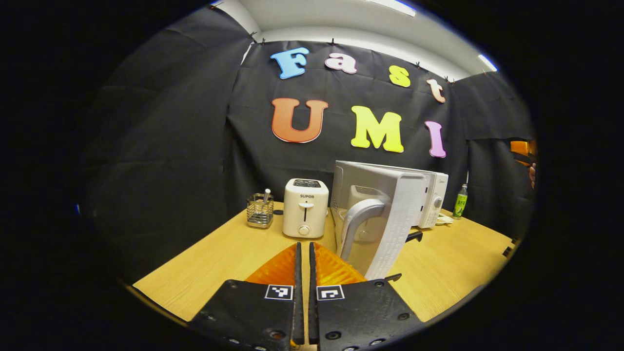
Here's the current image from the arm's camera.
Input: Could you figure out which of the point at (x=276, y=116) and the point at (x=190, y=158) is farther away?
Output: the point at (x=276, y=116)
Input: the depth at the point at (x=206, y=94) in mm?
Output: 518 millimeters
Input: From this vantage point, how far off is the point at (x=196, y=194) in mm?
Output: 575 millimeters
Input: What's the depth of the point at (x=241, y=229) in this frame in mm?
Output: 384 millimeters
